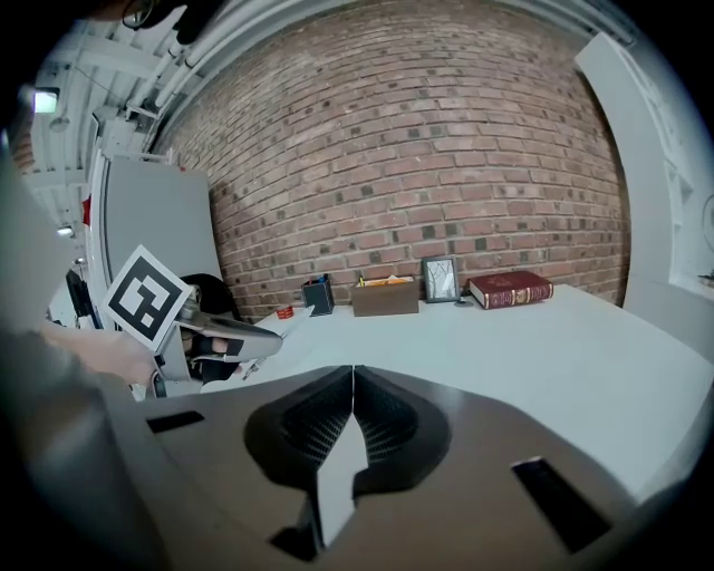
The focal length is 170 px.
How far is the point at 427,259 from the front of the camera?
53.6cm

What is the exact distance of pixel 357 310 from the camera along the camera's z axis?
518 mm

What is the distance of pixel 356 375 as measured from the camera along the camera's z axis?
3.88 inches

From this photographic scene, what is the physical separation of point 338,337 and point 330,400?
1.157ft

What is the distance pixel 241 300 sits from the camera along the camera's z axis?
2.713 ft

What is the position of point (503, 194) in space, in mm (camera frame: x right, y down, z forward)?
(503, -301, 426)

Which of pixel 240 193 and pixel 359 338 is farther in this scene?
pixel 240 193

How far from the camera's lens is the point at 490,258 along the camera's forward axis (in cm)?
49.0

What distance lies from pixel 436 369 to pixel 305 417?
263 millimetres

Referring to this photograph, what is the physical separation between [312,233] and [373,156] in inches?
14.06

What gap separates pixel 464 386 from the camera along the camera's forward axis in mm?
202

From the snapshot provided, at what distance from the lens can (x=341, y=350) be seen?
14.22 inches

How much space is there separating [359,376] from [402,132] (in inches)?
27.65

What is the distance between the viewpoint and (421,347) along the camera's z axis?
0.321 meters

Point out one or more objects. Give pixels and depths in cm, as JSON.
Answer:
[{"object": "book", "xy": [511, 289], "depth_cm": 36.2}, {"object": "brown box", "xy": [385, 297], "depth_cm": 48.5}]

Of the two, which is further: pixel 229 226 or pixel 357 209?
pixel 229 226

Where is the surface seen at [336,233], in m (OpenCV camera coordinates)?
(-0.071, -0.183, 0.607)
